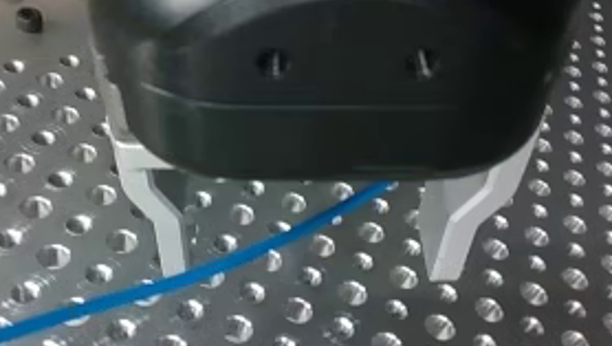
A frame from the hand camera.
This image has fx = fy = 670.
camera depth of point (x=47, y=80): 0.244 meters.
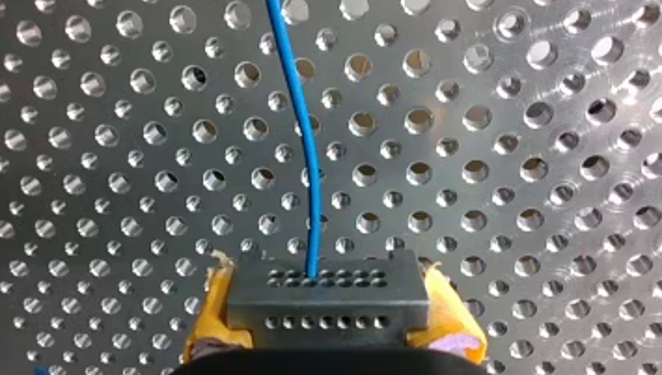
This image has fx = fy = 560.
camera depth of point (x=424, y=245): 0.223 meters.
